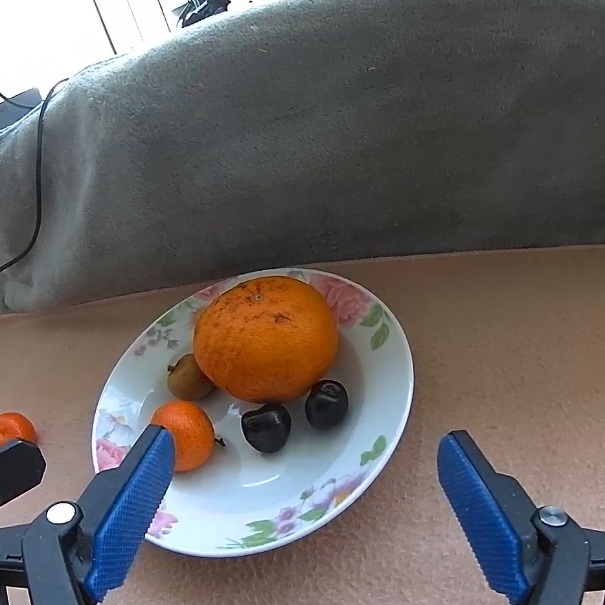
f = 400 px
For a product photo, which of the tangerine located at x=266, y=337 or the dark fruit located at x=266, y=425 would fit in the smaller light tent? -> the dark fruit
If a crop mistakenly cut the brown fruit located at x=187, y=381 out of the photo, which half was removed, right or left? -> left
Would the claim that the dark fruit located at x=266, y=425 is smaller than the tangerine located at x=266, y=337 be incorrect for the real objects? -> no
